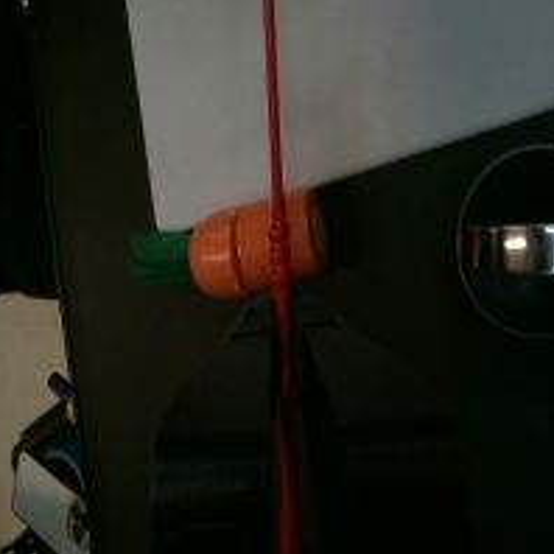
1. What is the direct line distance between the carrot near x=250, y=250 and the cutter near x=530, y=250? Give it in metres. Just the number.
0.13
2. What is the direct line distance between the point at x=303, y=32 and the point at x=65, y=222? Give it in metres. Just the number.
0.22
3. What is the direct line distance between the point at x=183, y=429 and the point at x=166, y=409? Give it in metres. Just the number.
0.24
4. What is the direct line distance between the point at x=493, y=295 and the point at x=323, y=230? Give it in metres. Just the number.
0.08
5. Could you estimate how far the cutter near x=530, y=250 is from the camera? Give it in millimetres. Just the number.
178
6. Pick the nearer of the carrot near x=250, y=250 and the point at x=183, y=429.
point at x=183, y=429
